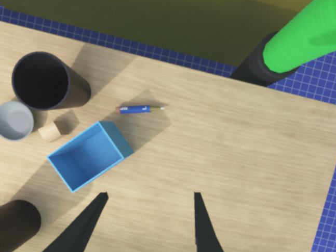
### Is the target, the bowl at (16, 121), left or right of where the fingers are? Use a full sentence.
The bowl at (16, 121) lies to the gripper's left.

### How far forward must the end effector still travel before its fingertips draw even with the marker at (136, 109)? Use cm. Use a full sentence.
The forward distance from the fingertips along the gripper's pointing direction to the marker at (136, 109) is 24 centimeters.

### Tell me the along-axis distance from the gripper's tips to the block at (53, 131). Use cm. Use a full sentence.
The fingertips would draw even with the block at (53, 131) after a forward move of 21 centimeters.

